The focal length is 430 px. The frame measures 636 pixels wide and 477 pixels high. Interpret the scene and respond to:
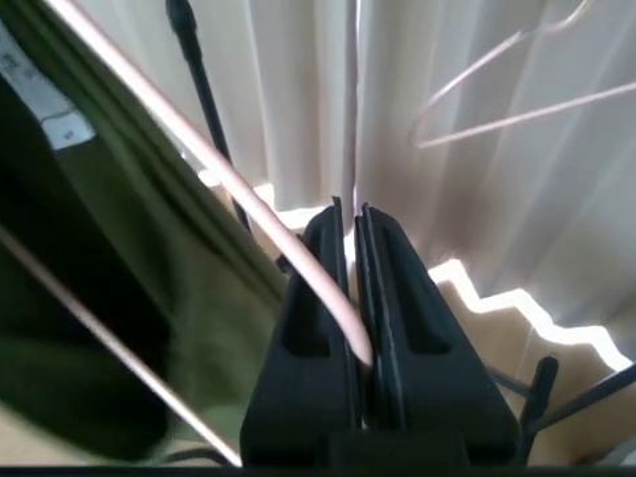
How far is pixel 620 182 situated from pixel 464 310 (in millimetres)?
496

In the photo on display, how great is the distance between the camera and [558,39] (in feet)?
1.975

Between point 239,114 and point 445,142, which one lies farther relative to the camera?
point 239,114

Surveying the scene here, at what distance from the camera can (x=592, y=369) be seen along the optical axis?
100.9 centimetres

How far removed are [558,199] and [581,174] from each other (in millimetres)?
81

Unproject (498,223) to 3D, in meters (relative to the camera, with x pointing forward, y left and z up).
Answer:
(0.965, -0.408, 0.034)

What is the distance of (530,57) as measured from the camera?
63.7 centimetres

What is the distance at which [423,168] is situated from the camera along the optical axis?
906 millimetres

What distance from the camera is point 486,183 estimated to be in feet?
2.887

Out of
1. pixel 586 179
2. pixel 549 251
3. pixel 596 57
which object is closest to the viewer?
pixel 596 57

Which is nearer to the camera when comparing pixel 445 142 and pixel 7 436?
pixel 445 142

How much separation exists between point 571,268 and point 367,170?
1.741 ft

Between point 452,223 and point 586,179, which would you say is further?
point 452,223

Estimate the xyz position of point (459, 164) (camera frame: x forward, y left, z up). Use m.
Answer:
(0.842, -0.278, 0.145)

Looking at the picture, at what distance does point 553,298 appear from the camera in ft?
3.602

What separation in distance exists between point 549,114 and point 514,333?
0.590m

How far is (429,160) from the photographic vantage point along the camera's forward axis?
87.6 centimetres

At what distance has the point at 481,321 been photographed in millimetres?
1094

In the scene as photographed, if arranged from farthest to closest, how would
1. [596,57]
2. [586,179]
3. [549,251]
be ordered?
[549,251] → [586,179] → [596,57]

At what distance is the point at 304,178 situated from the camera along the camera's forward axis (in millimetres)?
1104

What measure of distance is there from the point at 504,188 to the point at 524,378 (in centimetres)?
47.5

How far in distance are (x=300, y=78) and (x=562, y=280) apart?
0.785 meters

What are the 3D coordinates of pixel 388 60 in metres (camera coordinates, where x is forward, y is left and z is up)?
(0.720, -0.120, 0.300)
